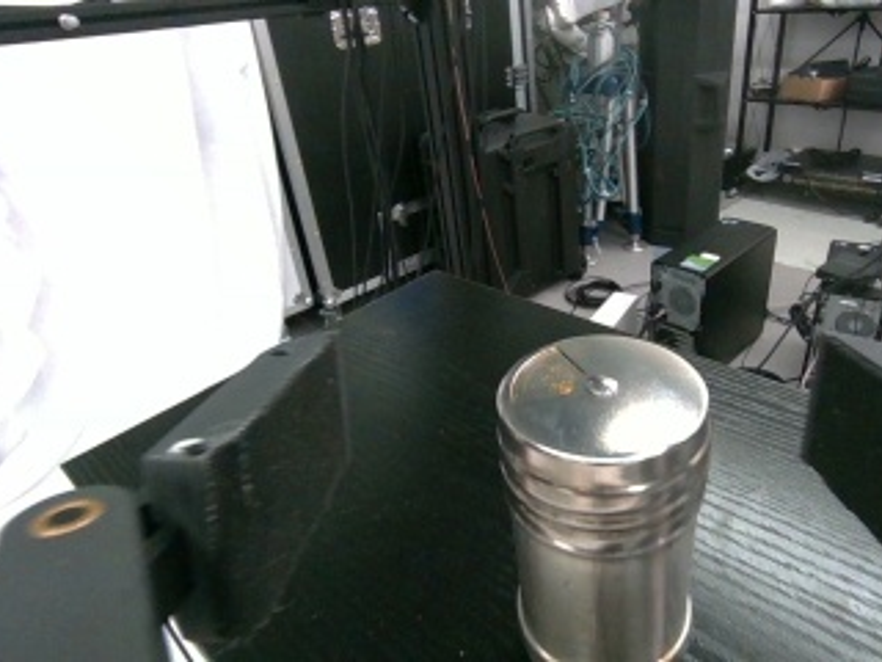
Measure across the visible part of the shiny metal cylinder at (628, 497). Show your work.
Actual span ≈ 3.6 cm
Edge pixels: (508, 497), (701, 497)
Span in pixels = 701 - 508 = 193 px
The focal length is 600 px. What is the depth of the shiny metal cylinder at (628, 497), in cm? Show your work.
Distance from the camera = focal length · actual span / span in pixels = 600 · 3.6 / 193 = 11.2 cm
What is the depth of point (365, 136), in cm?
189.7
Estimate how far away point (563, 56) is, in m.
2.451
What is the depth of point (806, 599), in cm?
15.7
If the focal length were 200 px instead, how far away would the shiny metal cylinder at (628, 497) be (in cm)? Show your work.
Distance from the camera = focal length · actual span / span in pixels = 200 · 3.6 / 193 = 3.7 cm
